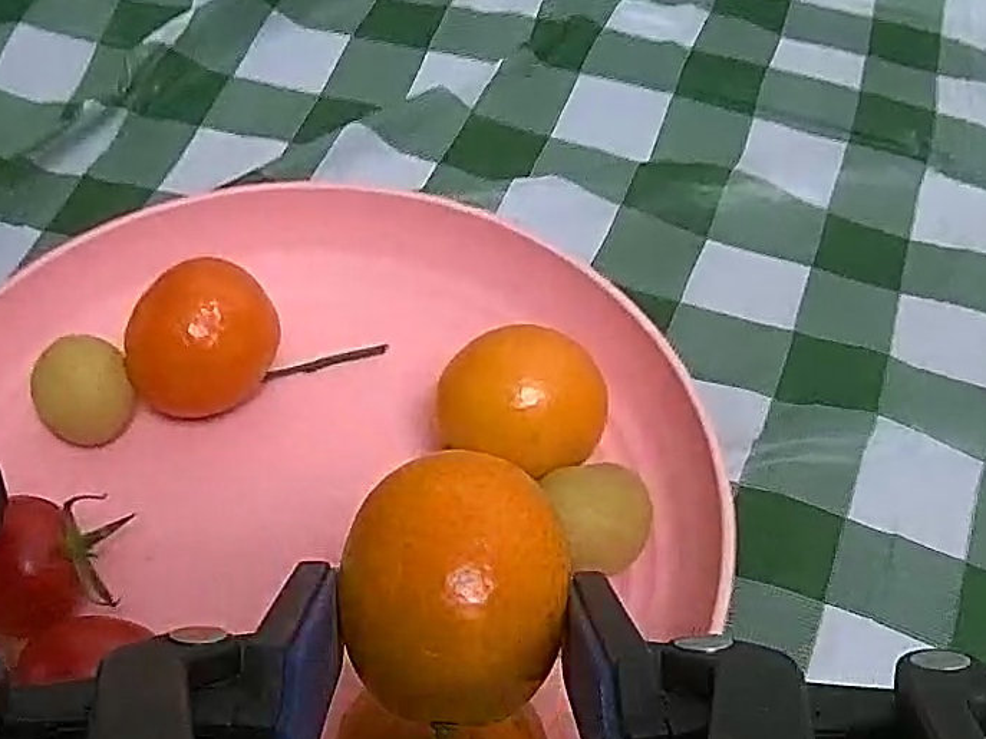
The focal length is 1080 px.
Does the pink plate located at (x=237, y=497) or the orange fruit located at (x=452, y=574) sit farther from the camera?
the pink plate
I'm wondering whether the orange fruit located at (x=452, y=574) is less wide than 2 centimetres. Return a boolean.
false
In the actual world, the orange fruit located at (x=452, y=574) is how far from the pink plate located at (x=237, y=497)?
approximately 13.0 centimetres
